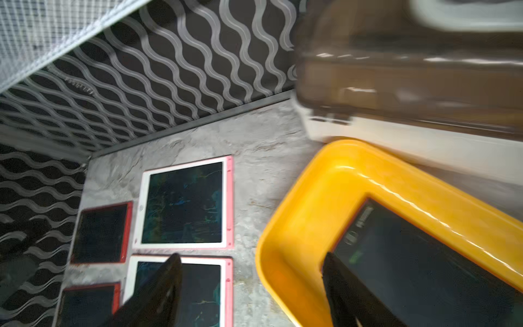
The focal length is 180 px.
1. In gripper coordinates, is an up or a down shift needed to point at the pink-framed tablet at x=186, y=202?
down
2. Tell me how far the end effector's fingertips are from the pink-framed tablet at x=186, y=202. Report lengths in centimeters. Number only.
39
